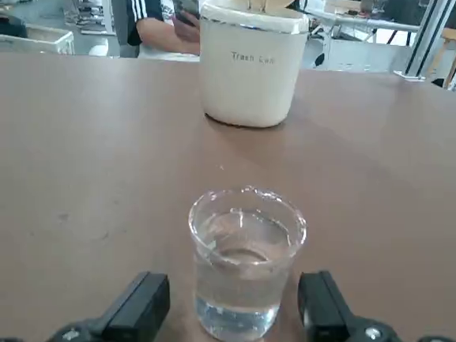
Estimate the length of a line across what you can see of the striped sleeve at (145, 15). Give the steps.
Physical size ≈ 11.7 cm
Endpoints: (128, 17), (161, 15)
Apparent size = √((161 - 128)² + (17 - 15)²) = 33 px
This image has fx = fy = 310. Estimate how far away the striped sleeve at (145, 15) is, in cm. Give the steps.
Distance from the camera = focal length · physical size / apparent size = 310 · 11.7 / 33 = 109.9 cm
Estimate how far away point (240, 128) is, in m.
0.407
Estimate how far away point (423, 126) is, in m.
0.500
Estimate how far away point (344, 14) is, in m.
2.214
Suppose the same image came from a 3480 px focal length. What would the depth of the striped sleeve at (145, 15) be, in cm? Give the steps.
Distance from the camera = focal length · physical size / apparent size = 3480 · 11.7 / 33 = 1233.8 cm
